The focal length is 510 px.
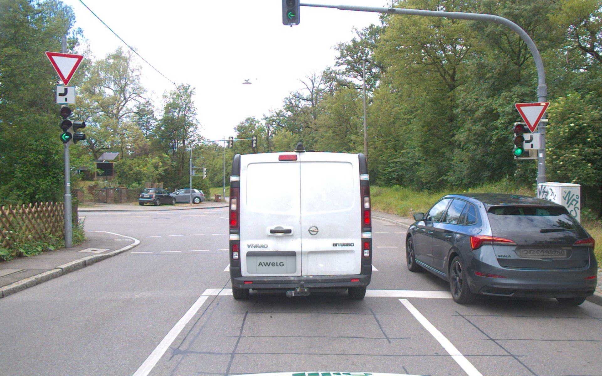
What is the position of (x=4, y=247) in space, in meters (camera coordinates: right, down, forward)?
(-5.91, 1.16, 9.91)

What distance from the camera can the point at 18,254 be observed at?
10.2 metres

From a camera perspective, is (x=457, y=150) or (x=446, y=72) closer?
(x=457, y=150)

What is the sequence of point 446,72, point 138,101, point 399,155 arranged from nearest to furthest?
point 446,72 < point 399,155 < point 138,101

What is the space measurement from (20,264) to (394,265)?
722 cm

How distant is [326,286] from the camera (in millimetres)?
5977

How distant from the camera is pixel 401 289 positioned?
25.7ft

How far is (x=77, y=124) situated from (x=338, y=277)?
53844 mm

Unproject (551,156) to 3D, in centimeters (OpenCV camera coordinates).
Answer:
(816, -90, 1680)

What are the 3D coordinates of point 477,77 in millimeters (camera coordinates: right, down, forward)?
(7594, -4536, 22483)

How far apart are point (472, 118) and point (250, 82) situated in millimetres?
12403

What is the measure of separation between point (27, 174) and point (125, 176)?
37.0 m

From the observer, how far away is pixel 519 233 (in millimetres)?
6120

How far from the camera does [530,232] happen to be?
241 inches

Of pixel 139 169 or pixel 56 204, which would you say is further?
pixel 139 169

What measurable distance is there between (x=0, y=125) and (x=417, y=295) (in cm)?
1031

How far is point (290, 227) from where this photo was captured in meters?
6.00

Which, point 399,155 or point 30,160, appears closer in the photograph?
point 30,160

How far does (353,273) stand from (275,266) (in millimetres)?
938

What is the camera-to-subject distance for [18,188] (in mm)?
12278

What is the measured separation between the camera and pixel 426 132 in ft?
98.8

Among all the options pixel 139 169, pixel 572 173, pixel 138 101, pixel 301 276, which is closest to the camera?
pixel 301 276

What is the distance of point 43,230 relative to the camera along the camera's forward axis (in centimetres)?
1129
